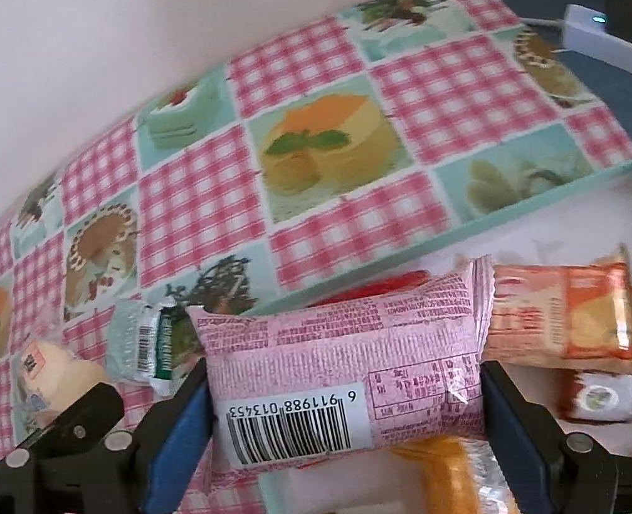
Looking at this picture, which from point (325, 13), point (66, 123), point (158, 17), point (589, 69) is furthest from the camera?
point (66, 123)

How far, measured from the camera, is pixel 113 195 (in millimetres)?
368

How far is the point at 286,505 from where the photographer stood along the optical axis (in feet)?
0.639

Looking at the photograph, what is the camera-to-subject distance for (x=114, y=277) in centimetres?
32.4

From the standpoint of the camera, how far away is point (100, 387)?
0.144 m

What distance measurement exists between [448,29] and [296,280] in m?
0.276

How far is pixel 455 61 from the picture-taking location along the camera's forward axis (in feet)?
0.969

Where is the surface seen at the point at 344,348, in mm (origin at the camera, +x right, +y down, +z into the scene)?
(7, 24, 101)

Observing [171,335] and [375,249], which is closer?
[375,249]

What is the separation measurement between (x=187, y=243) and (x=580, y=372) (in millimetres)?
293

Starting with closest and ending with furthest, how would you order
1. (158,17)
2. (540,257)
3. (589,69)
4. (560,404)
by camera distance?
(560,404)
(540,257)
(589,69)
(158,17)

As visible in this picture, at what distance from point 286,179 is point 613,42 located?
1.061 ft

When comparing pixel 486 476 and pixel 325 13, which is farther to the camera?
pixel 325 13

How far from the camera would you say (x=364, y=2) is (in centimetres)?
36.2

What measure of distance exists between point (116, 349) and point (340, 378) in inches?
9.09

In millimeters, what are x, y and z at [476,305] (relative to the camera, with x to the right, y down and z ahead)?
(47, 15, 107)

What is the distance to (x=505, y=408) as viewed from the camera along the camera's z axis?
8.1 cm

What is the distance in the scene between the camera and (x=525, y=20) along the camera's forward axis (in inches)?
11.36

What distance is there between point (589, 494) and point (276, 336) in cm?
8.6

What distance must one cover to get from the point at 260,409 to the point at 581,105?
0.315m

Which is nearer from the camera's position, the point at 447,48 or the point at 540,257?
the point at 540,257

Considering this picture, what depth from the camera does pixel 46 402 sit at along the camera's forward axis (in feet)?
0.845

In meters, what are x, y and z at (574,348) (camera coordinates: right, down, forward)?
(0.115, 0.041, 0.141)
